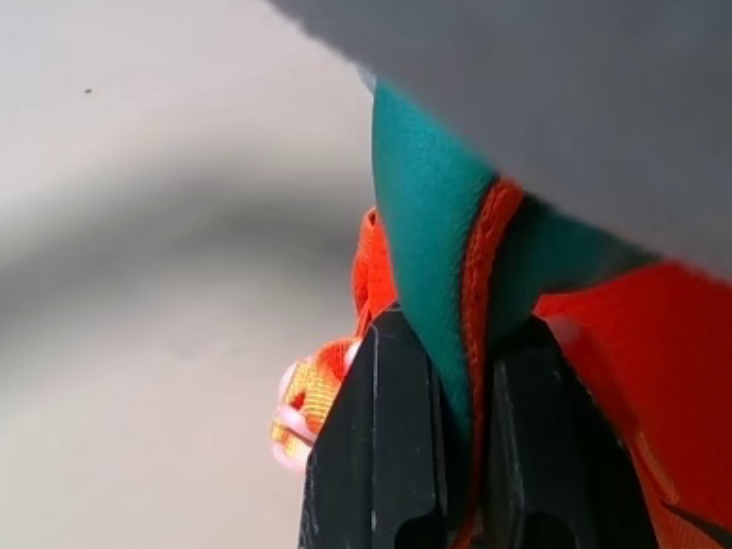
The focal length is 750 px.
[request] What is the true 3D distance from the surface at (257,382) to the surface at (510,436) (cm)?
[reply] approximately 24.1 cm
[request] Out of the surface at (48,133) and the surface at (257,382), which is closer in?
[reply] the surface at (257,382)
[request] Say which is more distant from the camera: the surface at (42,251) or the surface at (510,436).
[reply] the surface at (42,251)
